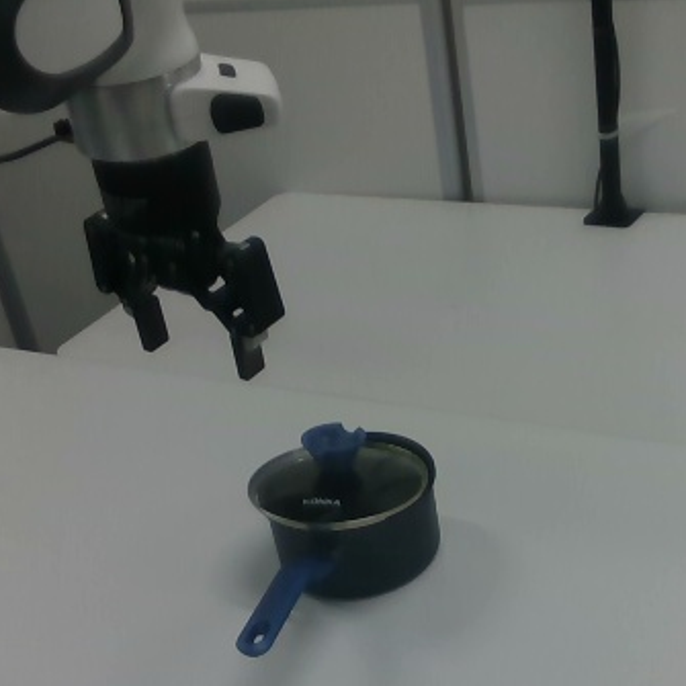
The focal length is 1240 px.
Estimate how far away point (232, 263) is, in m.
0.798
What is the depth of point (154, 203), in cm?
78.3
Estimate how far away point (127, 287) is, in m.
0.876
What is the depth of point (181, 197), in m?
0.787
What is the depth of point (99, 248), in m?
0.868
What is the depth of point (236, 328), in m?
0.836
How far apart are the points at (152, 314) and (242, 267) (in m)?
0.131
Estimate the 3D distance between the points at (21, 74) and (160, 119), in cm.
11.3
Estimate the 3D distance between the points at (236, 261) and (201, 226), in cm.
3.5
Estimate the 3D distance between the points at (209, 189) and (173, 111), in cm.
6.5
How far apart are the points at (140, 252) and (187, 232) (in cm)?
4.5
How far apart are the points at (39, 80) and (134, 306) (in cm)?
24.8
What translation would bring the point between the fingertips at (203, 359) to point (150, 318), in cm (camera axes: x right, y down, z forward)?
-4.0, -3.0, 0.5
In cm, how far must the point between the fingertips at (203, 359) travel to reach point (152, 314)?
5.1
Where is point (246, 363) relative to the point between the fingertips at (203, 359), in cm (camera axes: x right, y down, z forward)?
3.6, 0.6, -3.6
